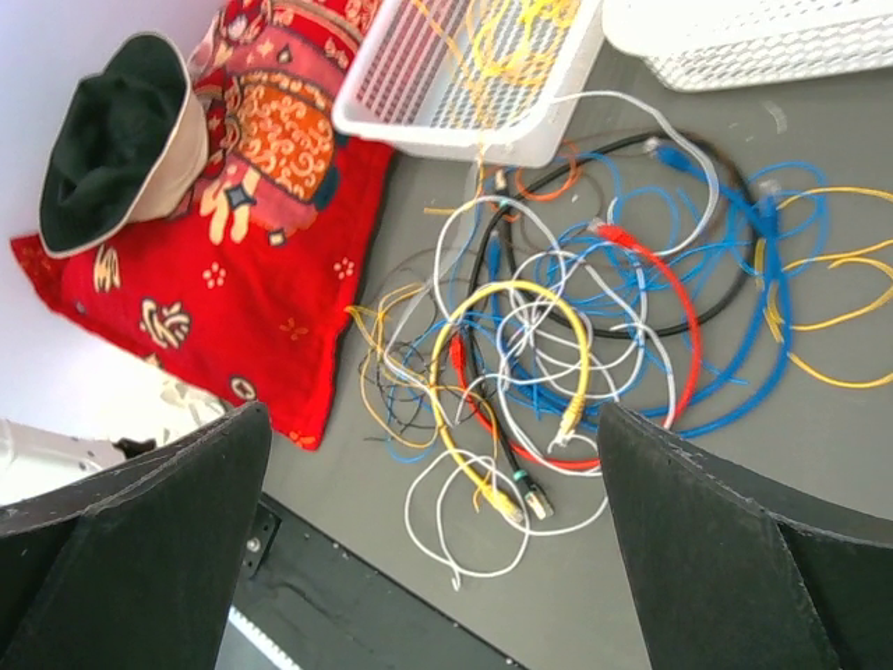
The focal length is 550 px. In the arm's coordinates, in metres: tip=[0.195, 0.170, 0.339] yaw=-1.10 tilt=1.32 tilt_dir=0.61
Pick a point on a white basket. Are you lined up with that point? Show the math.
White basket: at (447, 140)
Where the gripper would land if lowered straight down: (645, 518)
Gap right in the picture ≈ -0.109 m
Gap up in the picture ≈ 0.325 m
Picture right, in the arm's axes = (cos(yaw), sin(yaw)) = (cos(-1.10), sin(-1.10)) = (0.454, -0.891)
Picture up, in the arm's axes = (-sin(yaw), cos(yaw)) = (0.891, 0.454)
Move = gap right × picture right + gap up × picture up = -0.109 × (0.454, -0.891) + 0.325 × (0.891, 0.454) = (0.240, 0.245) m
New position = tip + move = (0.195, 0.170) + (0.240, 0.245) = (0.435, 0.415) m
Distance to move = √(0.240² + 0.245²) = 0.343 m
Lined up (within 0.02 m)? 0.343 ≥ 0.02, so no
